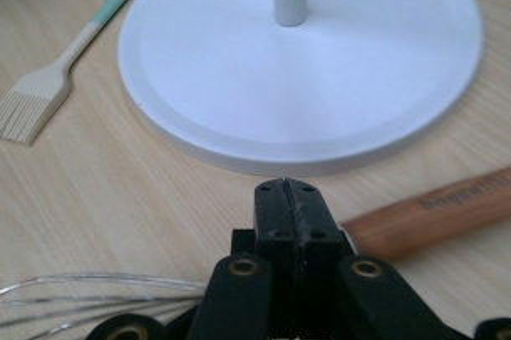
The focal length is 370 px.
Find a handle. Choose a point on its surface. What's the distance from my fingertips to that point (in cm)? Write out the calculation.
Where the fingertips would meet: pixel (276, 202), depth ≈ 11.2 cm
Handle: pixel (444, 213), depth ≈ 14.2 cm
Forward = object depth - fingertip depth = 14.2 - 11.2 = 3.0 cm
Right of the fingertips ≈ 6.9 cm
Down from the fingertips ≈ 0.6 cm
Distance = √(forward² + right² + down²) = √(3.0² + 6.9² + 0.6²) = 7.5 cm
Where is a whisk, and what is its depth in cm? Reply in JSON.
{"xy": [34, 319], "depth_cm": 15.2}
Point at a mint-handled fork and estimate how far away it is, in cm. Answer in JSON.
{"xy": [32, 101], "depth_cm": 20.6}
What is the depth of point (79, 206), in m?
0.177
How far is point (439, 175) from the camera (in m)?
0.167
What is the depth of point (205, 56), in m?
0.207
